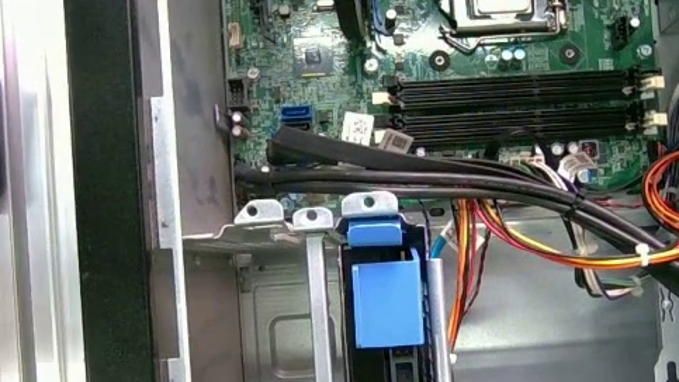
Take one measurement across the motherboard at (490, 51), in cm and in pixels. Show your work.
Physical span ~ 24.5 cm
Endpoints: (227, 51), (654, 51)
Span in pixels = 654 - 227 = 427 px
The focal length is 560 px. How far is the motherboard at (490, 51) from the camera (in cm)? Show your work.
Distance = focal length * physical span / span in pixels = 560 * 24.5 / 427 = 32.1 cm
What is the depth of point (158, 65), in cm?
16.2
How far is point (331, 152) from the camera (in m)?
0.246
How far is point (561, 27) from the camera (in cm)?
31.7
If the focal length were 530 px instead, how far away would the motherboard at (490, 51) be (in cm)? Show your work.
Distance = focal length * physical span / span in pixels = 530 * 24.5 / 427 = 30.4 cm
